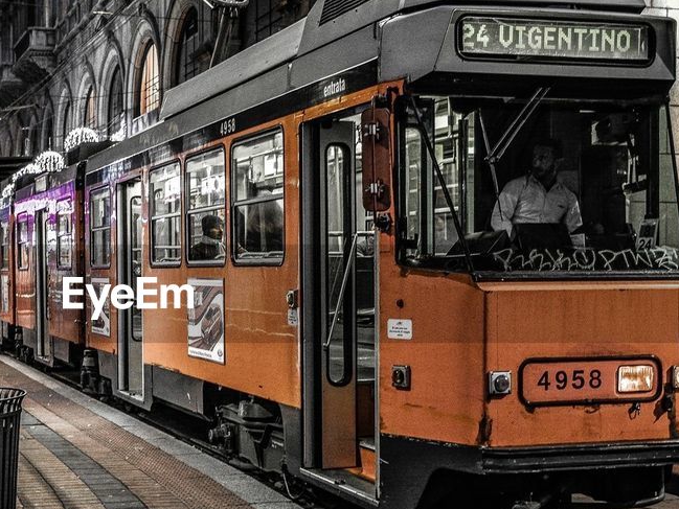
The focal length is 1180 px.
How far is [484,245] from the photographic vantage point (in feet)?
21.6

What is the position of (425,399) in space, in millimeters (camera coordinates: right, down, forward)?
(481, 823, 6690)

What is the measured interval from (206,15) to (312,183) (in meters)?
17.9

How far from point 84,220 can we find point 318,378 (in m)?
7.96

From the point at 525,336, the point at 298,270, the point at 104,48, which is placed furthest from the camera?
the point at 104,48

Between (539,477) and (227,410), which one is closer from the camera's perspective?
(539,477)

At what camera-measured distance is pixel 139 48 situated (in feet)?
99.1

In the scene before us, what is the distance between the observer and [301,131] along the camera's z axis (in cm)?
804

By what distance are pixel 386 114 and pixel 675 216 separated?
1820mm

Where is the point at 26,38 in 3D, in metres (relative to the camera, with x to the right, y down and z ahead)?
(-11.09, -7.70, 41.15)

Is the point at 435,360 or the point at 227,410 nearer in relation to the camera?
the point at 435,360

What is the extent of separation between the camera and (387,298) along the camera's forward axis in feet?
22.7

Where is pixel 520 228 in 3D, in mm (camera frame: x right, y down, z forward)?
(998, -143, 6652)

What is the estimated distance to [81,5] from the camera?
36.4 metres

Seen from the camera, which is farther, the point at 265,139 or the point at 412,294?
the point at 265,139

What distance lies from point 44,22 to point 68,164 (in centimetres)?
2730

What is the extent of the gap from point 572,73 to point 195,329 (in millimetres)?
4730

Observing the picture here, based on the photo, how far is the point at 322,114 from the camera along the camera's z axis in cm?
772

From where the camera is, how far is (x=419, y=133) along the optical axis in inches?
263

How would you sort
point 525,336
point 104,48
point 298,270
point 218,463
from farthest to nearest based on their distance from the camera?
point 104,48
point 218,463
point 298,270
point 525,336

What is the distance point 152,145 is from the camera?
462 inches

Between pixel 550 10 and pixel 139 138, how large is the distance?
20.9 feet

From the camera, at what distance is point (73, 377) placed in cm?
1771
